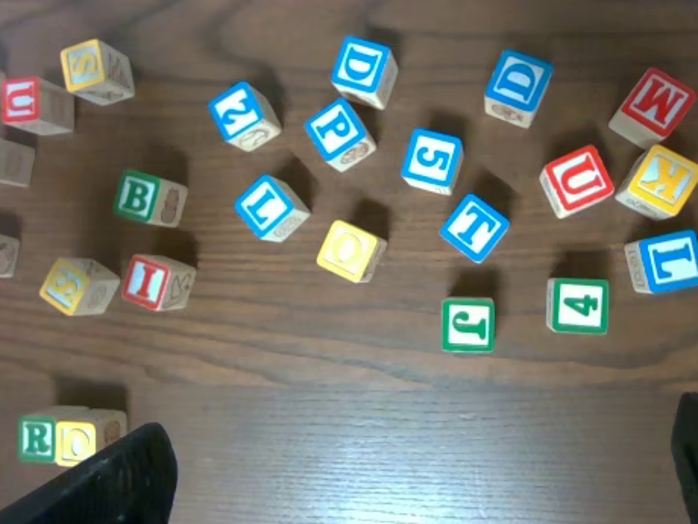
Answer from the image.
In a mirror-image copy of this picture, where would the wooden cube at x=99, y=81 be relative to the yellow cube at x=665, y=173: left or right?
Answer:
right
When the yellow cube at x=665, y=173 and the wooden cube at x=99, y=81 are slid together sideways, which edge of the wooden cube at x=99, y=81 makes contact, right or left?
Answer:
right
